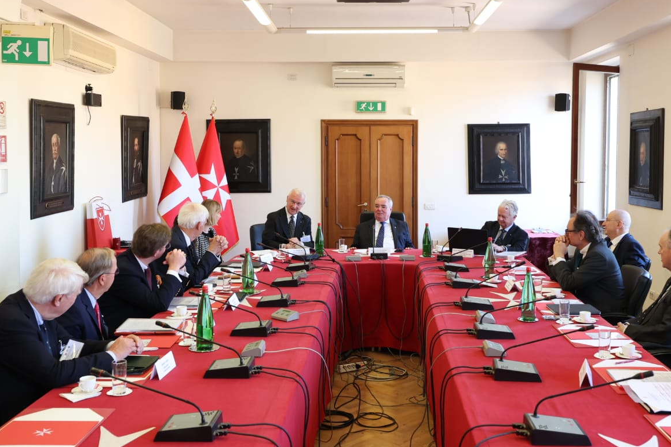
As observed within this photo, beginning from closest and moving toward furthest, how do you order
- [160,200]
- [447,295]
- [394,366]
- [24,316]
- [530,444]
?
1. [530,444]
2. [24,316]
3. [447,295]
4. [394,366]
5. [160,200]

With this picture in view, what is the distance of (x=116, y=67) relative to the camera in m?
7.31

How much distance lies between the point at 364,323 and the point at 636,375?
346 centimetres

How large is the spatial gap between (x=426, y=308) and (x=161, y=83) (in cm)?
618

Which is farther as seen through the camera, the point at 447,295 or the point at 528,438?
the point at 447,295

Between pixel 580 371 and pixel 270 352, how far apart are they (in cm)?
134

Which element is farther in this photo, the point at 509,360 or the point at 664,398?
the point at 509,360

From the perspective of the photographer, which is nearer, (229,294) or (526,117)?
(229,294)

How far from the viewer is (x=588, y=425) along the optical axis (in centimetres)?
212

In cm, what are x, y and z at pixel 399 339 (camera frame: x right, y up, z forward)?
(54, -97, 543)

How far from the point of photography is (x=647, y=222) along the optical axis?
687 cm

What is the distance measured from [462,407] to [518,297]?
1863mm

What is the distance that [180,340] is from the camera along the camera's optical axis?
3.16 metres

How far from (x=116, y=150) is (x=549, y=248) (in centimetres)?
529

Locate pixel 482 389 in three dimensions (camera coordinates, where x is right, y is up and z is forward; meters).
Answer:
(0.56, -0.64, 2.47)

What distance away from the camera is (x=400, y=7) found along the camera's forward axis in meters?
7.42

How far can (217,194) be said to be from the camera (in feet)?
28.2

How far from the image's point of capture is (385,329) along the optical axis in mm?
5470

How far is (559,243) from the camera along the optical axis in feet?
15.7

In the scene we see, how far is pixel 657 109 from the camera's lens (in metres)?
6.52

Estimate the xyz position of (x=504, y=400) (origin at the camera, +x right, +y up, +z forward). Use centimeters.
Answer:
(62, -65, 235)

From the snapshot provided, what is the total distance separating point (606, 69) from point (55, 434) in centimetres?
720

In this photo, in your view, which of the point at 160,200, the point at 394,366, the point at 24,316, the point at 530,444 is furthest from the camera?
the point at 160,200
